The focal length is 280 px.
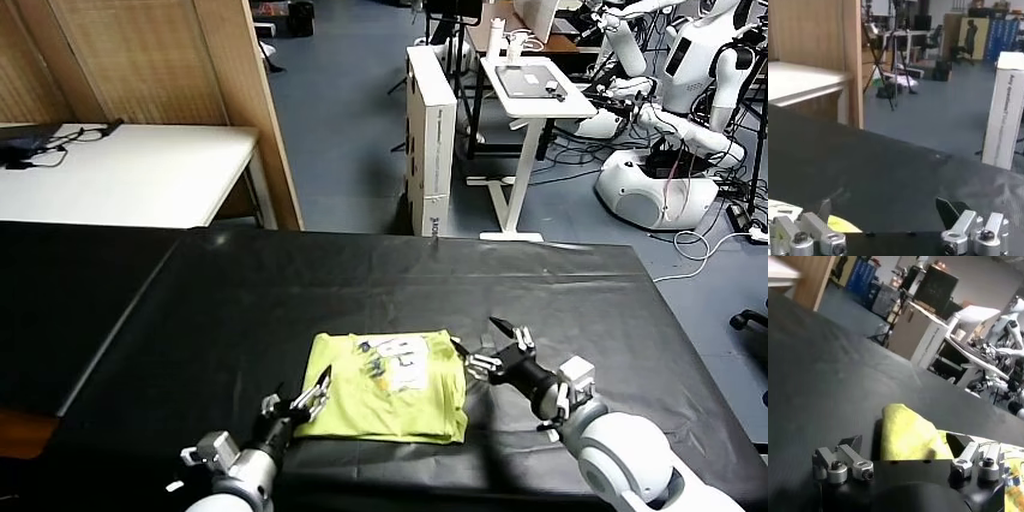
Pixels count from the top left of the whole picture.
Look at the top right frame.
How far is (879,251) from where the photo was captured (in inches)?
5.68

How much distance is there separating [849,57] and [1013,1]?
5565 millimetres

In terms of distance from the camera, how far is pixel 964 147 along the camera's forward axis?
261.2cm

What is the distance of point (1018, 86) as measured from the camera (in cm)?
108.9

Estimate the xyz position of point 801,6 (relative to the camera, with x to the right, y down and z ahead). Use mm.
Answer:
(-553, -706, 1623)

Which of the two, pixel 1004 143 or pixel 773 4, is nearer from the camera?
pixel 1004 143

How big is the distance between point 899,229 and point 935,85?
445.3 cm

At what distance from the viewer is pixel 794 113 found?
0.747 metres

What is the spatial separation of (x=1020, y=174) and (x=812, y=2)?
1.510m

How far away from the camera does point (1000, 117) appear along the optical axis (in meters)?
1.144

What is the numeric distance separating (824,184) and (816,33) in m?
1.386

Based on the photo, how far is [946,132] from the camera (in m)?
2.908

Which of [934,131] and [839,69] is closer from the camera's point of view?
[839,69]

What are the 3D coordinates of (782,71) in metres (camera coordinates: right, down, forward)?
(-0.542, -0.267, 1.311)

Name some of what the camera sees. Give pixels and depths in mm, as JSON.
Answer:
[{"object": "bare worktop", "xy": [939, 182], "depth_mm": 477}]

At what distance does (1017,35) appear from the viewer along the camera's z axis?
5.798 m

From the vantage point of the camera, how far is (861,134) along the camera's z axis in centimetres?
64.3
